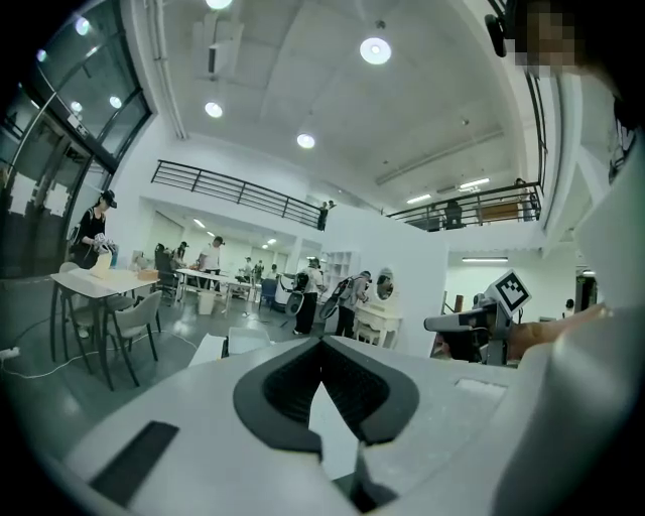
**Question:** Is it the case that the surface at <245, 324> is closer to the camera than the surface at <395, 156>? Write 1 for yes and 0 for no.
**Answer:** 1

**Question:** Any idea how far the surface at <464, 273> is from the surface at <196, 303>?
**Answer:** Approx. 697 cm

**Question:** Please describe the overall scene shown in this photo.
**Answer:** The photo shows a bright, high-ceilinged indoor space with white walls, round ceiling lights and an upper level bordered by dark railings. Several people are standing or working around tables and furniture, and there is tall dark-framed glazing on the left. Dark gripper jaws and a pale surface occupy the foreground.

**Question:** Tell me how far into the scene the point at pixel <246, 340> sits, measured from the camera.
**Answer:** Approx. 59 cm

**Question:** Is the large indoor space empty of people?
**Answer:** No, it is not.

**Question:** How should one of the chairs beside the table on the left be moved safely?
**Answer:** Grip the chair firmly by its backrest, lift it slightly, and keep its legs clear of the cable on the floor.

**Question:** How far from the camera would you say the surface at <343, 318> is?
**Answer:** Approx. 254 cm

